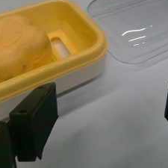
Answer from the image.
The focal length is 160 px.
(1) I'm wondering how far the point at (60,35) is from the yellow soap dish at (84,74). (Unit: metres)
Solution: 0.068
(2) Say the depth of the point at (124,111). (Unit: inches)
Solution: 4.9
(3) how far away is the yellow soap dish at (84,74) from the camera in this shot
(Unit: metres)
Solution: 0.126
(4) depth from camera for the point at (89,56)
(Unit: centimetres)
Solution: 11.6
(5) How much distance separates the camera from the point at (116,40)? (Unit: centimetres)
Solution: 17.6
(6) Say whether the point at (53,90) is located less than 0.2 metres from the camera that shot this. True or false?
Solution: true
